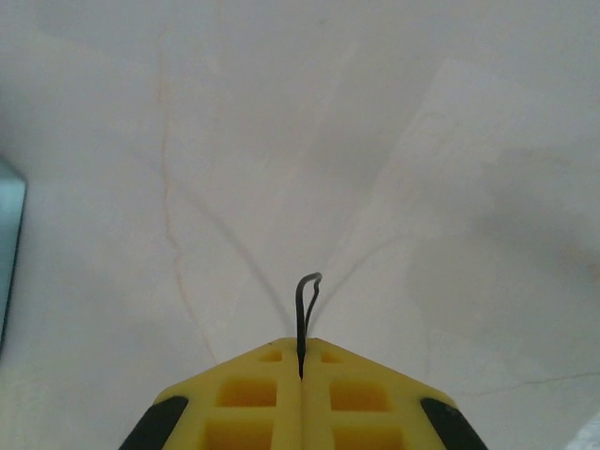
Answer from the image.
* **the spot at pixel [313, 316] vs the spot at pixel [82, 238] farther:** spot at pixel [82, 238]
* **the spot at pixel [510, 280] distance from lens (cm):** 11.9
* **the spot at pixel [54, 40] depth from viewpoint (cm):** 24.1
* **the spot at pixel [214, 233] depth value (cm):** 18.5
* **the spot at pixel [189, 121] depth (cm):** 18.5
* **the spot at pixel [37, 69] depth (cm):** 25.5
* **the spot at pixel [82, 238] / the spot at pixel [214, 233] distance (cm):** 12.2
